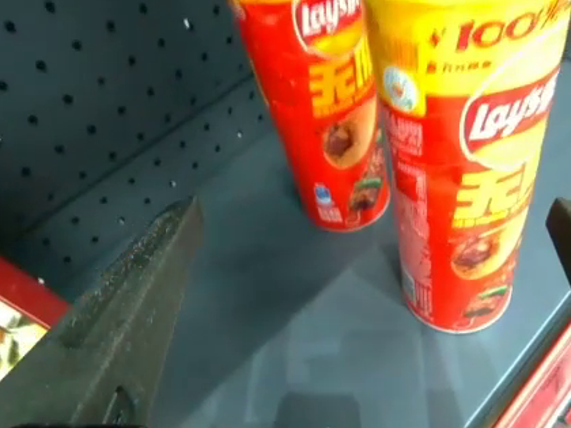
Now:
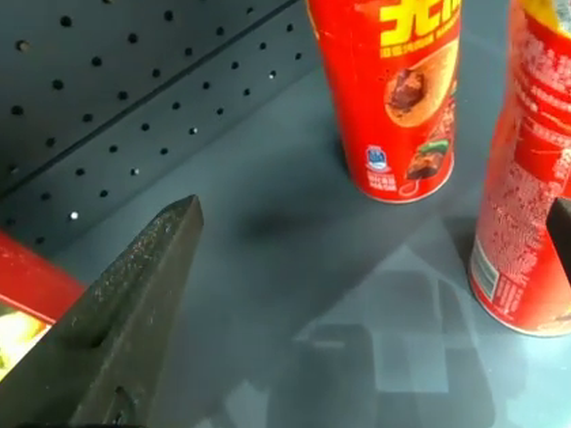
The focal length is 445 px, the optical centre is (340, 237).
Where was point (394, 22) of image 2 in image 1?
[321, 91]
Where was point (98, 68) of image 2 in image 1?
[93, 135]
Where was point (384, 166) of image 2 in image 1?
[329, 201]
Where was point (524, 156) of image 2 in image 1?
[400, 185]
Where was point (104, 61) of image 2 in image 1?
[97, 129]
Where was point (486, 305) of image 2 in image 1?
[413, 310]
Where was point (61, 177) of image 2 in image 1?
[60, 224]
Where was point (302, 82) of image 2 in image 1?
[265, 138]
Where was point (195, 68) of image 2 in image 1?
[173, 131]
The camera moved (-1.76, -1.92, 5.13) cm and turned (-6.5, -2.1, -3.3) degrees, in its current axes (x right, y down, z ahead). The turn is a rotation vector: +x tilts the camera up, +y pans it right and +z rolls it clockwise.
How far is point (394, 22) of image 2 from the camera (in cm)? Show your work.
Same point in image 1: (321, 91)
Lens distortion: small
Corrected for the turn = (321, 91) rotated by (6.5, 2.1, 3.3) degrees = (347, 32)
Shift in x = 347 - 394 = -47 px
Pixels from centre = 347 - 340 = 7 px
Depth = (focal length · move right - pixels from centre · move ahead) / shift = (445 · (-1.76) - 7 · 5.13) / (-47) = (-783.2 - 35.91) / (-47) = -819.11 / (-47) = 17.4 cm
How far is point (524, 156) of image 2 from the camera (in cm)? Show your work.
Same point in image 1: (400, 185)
Lens distortion: small
Corrected for the turn = (400, 185) rotated by (6.5, 2.1, 3.3) degrees = (423, 137)
Shift in x = 423 - 524 = -101 px
Pixels from centre = 423 - 340 = 83 px
Depth = (focal length · move right - pixels from centre · move ahead) / shift = (445 · (-1.76) - 83 · 5.13) / (-101) = (-783.2 - 425.79) / (-101) = -1208.99 / (-101) = 12.0 cm
